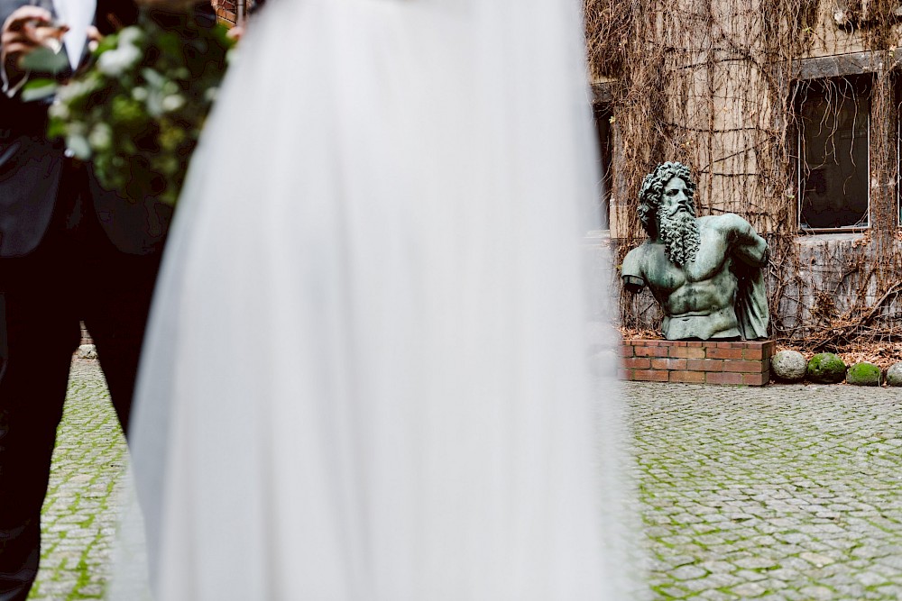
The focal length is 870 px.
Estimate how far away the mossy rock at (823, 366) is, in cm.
738.3
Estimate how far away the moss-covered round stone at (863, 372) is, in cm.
724.2
